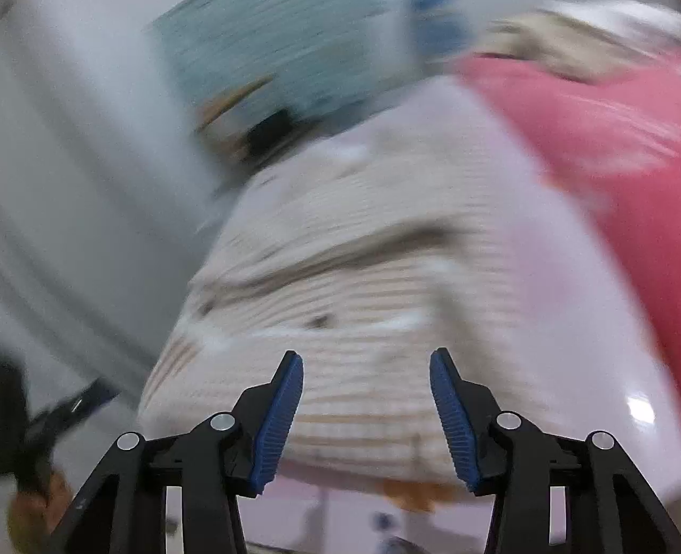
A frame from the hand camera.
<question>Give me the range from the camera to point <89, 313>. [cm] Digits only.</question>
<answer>111.0</answer>
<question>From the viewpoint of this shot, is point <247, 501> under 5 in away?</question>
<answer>No.</answer>
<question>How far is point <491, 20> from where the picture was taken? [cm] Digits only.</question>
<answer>119.6</answer>
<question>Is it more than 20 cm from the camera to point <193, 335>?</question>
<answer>Yes.</answer>
